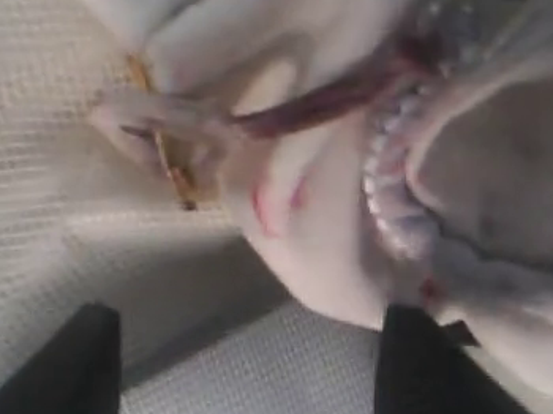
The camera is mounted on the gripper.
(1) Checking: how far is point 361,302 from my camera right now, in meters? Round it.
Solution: Approximately 0.13 m
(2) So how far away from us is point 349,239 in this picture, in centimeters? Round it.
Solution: Approximately 12 cm
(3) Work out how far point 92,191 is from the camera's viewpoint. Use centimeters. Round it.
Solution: Approximately 13 cm
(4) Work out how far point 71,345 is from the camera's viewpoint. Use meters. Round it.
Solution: Approximately 0.10 m
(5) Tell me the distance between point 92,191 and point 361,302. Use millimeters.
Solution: Approximately 49 mm
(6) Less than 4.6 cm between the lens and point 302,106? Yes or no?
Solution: No
